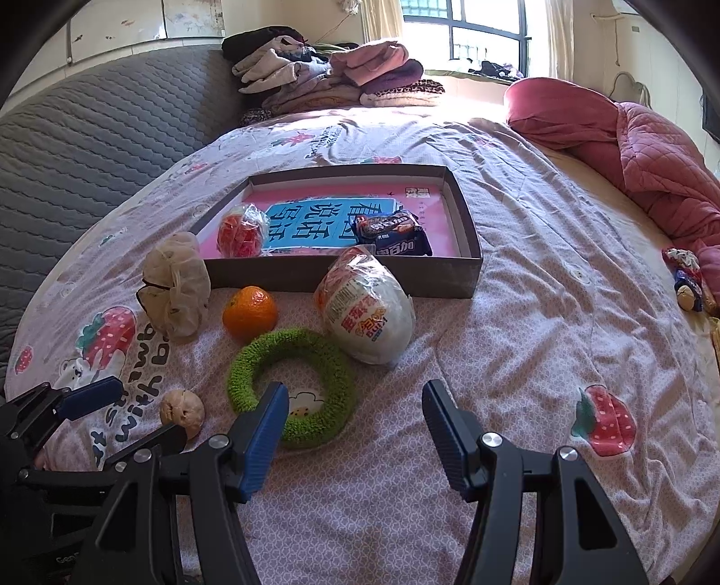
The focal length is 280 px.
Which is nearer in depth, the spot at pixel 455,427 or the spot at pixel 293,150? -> The spot at pixel 455,427.
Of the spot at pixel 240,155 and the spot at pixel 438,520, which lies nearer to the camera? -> The spot at pixel 438,520.
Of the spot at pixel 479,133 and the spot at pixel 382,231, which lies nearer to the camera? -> The spot at pixel 382,231.
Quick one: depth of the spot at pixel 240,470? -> 6.4 centimetres.
